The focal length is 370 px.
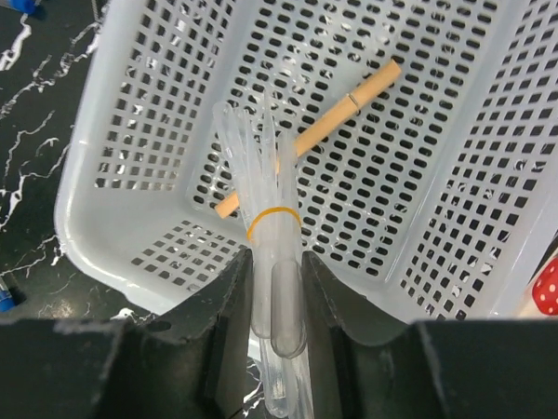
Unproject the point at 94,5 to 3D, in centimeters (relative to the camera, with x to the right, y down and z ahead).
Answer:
(-15.8, -17.5, 31.0)

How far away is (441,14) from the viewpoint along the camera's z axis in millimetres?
269

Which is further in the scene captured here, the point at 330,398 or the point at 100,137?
the point at 100,137

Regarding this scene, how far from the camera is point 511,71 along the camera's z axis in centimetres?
24.3

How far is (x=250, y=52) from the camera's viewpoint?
292 mm

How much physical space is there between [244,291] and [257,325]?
34mm

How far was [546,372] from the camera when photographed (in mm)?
31

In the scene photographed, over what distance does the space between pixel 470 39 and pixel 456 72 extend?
2.5 centimetres

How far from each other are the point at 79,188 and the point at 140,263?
60 mm

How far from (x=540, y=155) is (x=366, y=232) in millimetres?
133

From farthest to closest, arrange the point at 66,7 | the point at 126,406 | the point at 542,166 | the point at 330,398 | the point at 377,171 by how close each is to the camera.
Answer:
the point at 66,7 → the point at 377,171 → the point at 542,166 → the point at 330,398 → the point at 126,406

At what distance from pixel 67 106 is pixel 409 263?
326 mm

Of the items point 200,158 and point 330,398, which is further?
point 200,158

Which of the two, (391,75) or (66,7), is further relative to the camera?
(66,7)

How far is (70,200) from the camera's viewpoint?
0.727ft

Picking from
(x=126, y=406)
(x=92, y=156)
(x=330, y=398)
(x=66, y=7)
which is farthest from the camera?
(x=66, y=7)

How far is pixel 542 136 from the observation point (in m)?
0.199

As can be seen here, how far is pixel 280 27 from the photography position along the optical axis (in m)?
0.288

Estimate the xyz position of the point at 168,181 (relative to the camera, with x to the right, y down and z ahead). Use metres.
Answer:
(-0.089, -0.023, 0.294)

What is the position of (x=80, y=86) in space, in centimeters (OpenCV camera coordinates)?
(-17.8, -11.1, 32.5)

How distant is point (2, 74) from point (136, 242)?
0.232 metres

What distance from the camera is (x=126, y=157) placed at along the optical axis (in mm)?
248

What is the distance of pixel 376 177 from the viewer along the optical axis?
28.8 centimetres
